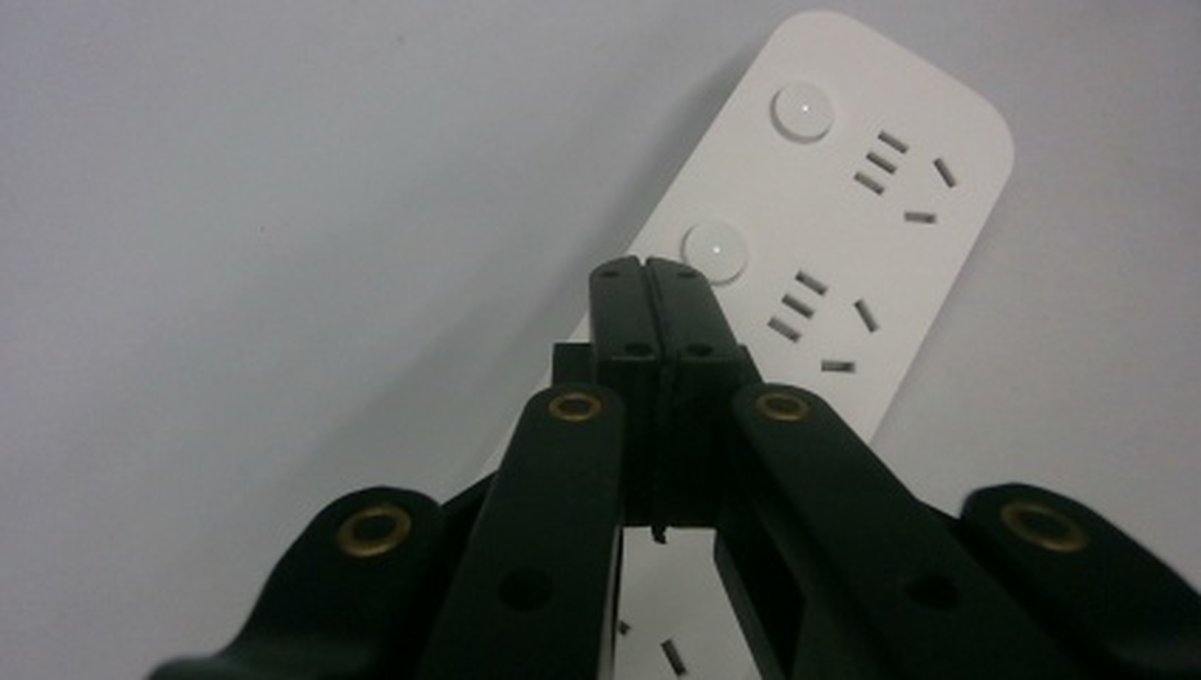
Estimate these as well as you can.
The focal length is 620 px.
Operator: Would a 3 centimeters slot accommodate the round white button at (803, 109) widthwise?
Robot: Yes.
